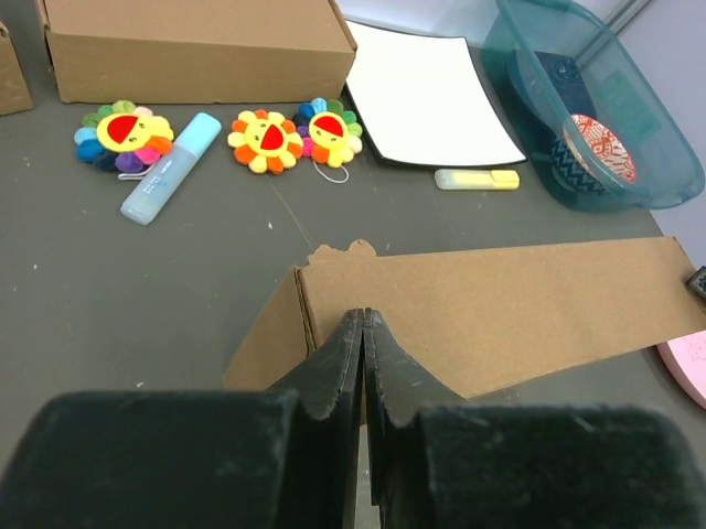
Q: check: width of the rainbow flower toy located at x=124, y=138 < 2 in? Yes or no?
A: No
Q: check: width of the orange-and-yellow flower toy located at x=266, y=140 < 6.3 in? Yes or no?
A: Yes
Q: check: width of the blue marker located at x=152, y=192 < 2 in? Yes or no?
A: Yes
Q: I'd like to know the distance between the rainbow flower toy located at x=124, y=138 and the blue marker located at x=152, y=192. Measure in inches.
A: 2.0 in
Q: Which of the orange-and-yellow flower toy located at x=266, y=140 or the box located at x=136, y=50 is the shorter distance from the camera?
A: The box
